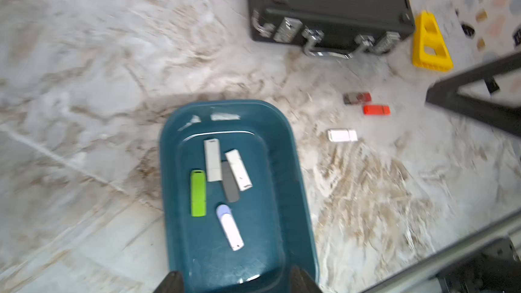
the black briefcase from gripper fingertips - 38.6 cm
